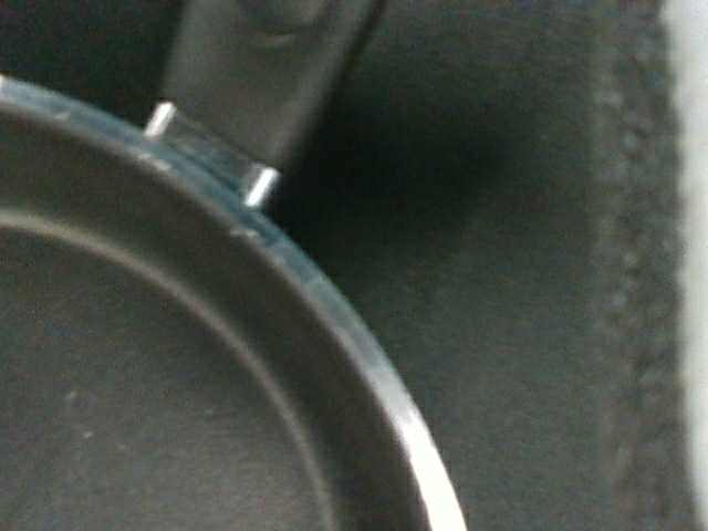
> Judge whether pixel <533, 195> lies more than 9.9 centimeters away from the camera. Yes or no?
Yes.
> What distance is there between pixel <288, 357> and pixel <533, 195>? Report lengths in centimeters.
7 centimeters.
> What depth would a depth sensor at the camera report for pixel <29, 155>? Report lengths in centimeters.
14 centimeters.
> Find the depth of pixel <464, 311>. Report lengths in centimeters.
16 centimeters.
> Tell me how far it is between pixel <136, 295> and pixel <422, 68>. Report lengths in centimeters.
9 centimeters.
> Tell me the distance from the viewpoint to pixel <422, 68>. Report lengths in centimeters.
16 centimeters.
